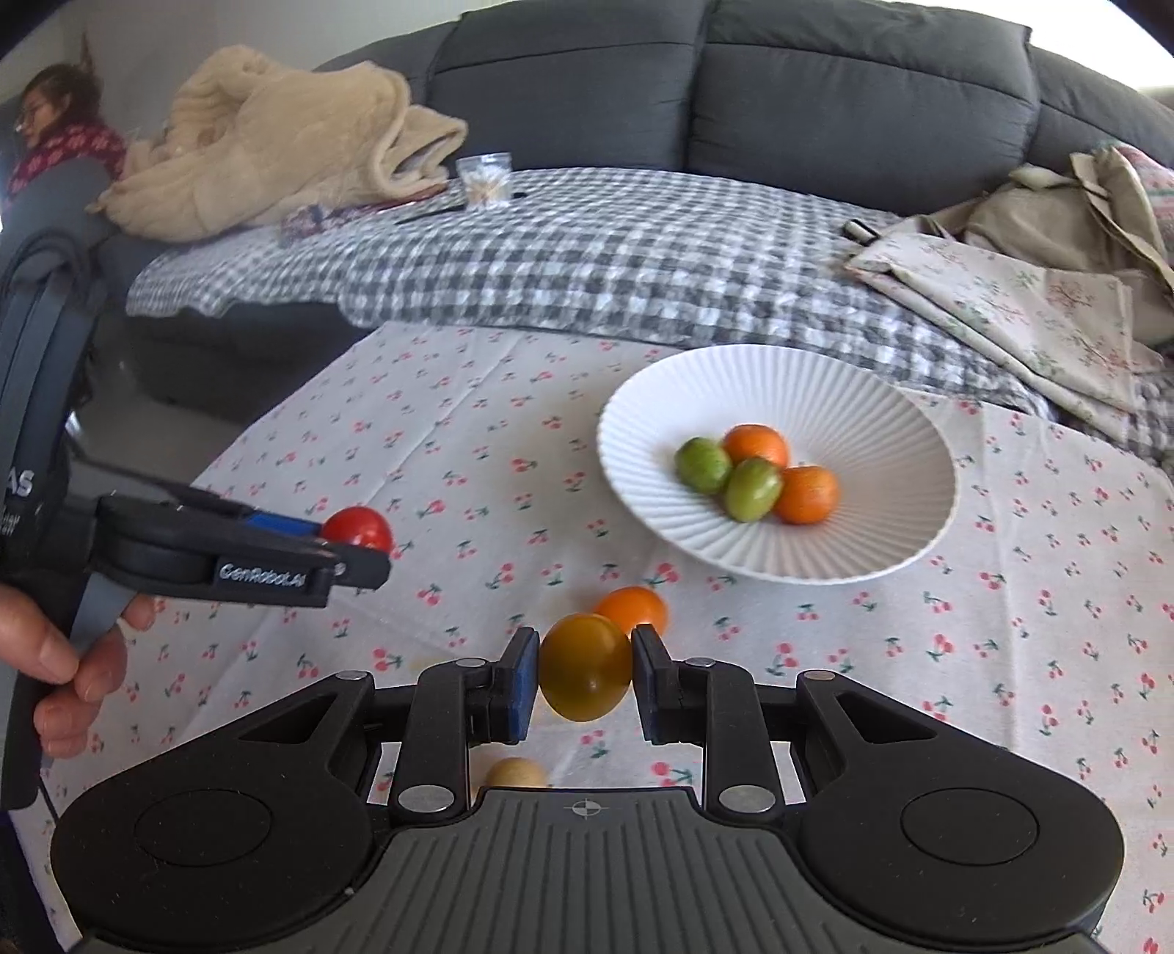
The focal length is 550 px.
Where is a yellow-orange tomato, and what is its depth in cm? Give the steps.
Pixel: (585, 654)
Edge pixels: (585, 613), (585, 721)
Size in pixels = 721 - 613 = 108 px
Real size ≈ 2.7 cm
Distance = focal length * real size / size in pixels = 550 * 2.7 / 108 = 13.8 cm
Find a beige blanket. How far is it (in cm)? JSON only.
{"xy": [258, 140], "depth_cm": 81.6}
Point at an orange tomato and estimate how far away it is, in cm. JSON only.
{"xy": [808, 498], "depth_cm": 27.5}
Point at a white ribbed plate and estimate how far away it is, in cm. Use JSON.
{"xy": [841, 419], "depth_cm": 33.6}
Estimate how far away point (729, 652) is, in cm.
24.9
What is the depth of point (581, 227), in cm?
52.1
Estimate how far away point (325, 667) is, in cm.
25.8
